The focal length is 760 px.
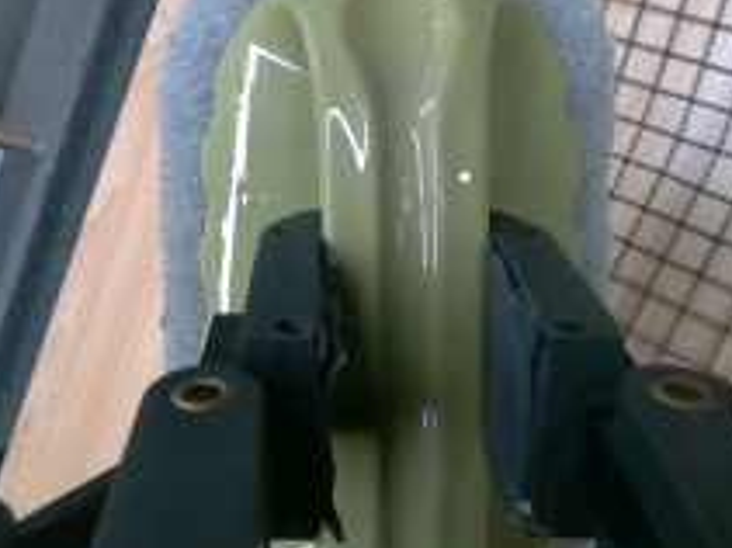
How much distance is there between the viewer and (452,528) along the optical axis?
3.66 inches

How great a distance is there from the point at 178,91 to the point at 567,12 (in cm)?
6.2

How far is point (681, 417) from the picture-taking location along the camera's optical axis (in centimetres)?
7.0

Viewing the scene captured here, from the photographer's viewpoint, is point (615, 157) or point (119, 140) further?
point (119, 140)

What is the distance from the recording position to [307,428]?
7.7 centimetres

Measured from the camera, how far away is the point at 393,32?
9.2 centimetres

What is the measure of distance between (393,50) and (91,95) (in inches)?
53.06

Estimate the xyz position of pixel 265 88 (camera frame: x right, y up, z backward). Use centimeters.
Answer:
(-1.4, 2.5, -10.0)

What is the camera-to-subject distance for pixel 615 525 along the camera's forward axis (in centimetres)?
7.6

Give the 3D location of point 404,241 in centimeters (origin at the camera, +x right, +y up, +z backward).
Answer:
(0.4, 0.4, -9.2)

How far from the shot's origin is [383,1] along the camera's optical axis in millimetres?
92

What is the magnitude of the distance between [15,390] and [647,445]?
157.1cm

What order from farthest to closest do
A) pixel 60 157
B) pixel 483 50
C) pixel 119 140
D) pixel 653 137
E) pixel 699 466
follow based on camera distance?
pixel 60 157, pixel 119 140, pixel 653 137, pixel 483 50, pixel 699 466

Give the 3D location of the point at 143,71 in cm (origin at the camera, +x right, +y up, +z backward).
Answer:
(-11.9, 10.8, -39.0)

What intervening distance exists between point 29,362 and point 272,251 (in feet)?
4.982

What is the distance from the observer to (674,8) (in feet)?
0.837

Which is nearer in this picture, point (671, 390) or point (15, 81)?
point (671, 390)

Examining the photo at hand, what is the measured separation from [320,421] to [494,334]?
0.025 meters

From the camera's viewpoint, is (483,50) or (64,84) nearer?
(483,50)

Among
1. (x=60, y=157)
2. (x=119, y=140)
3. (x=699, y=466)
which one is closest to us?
(x=699, y=466)

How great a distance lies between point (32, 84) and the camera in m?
1.398

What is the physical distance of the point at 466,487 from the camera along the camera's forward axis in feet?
0.307

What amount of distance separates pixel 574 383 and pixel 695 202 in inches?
7.73
